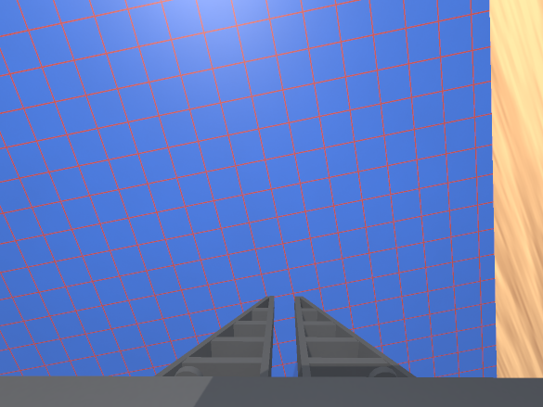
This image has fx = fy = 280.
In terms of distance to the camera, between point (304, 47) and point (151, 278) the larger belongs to point (151, 278).
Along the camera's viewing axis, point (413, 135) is 146 mm out.
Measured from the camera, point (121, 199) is 155 mm away.
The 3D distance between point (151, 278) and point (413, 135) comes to 167 mm.
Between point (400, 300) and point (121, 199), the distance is 172 mm.
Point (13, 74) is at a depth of 144 mm.
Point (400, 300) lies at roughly 165 mm from the camera.
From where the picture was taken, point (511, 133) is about 145 mm away.
